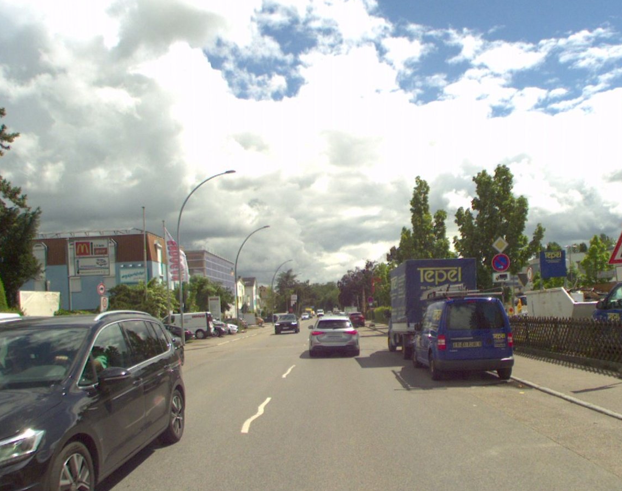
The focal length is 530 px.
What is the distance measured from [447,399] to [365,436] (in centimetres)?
294

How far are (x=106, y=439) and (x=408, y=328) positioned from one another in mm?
12251

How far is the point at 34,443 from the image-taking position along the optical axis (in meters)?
3.86

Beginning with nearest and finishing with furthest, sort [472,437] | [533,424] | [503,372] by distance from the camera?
1. [472,437]
2. [533,424]
3. [503,372]

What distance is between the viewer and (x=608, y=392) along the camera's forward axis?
28.4ft

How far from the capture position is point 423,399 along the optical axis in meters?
8.91

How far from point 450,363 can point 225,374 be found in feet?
20.4

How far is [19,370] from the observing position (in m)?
5.56

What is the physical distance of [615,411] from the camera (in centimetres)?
721

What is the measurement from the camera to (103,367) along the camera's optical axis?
15.7ft

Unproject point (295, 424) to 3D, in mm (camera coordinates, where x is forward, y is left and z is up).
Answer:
(7207, 215, -2481)

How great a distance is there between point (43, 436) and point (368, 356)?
49.4ft

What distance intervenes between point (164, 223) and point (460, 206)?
63.5 ft

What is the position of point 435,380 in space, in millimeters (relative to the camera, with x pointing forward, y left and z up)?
(11318, -2720, -2931)

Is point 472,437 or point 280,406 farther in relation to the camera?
point 280,406

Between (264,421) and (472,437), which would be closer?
(472,437)

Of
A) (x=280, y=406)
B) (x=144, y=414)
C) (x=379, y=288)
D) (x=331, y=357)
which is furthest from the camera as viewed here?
(x=379, y=288)

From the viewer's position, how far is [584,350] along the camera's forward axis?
12.8m

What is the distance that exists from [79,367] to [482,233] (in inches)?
1106

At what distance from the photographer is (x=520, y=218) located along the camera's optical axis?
95.9 ft

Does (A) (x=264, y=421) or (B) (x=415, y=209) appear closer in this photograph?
(A) (x=264, y=421)

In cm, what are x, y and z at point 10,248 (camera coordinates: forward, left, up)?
(1820, 1005, -18)

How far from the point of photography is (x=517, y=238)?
96.9 ft
